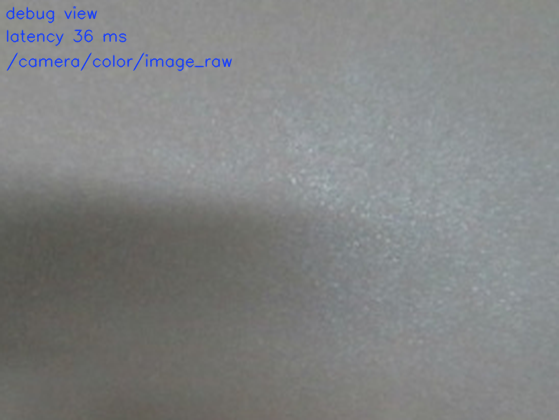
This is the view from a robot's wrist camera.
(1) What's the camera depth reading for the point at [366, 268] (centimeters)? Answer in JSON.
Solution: {"value_cm": 16.2}
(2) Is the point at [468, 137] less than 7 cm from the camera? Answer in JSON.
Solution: {"value": false}
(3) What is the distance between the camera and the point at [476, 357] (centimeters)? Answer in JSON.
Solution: {"value_cm": 16.3}
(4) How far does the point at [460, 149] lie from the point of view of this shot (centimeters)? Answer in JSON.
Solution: {"value_cm": 16.5}
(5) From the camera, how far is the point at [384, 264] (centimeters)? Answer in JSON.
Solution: {"value_cm": 16.2}
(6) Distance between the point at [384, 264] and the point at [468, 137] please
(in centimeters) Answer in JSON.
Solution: {"value_cm": 3.0}
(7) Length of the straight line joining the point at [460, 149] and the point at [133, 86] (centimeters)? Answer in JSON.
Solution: {"value_cm": 6.6}
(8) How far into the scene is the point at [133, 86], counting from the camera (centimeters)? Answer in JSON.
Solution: {"value_cm": 15.9}
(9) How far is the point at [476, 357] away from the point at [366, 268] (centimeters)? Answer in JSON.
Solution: {"value_cm": 2.9}
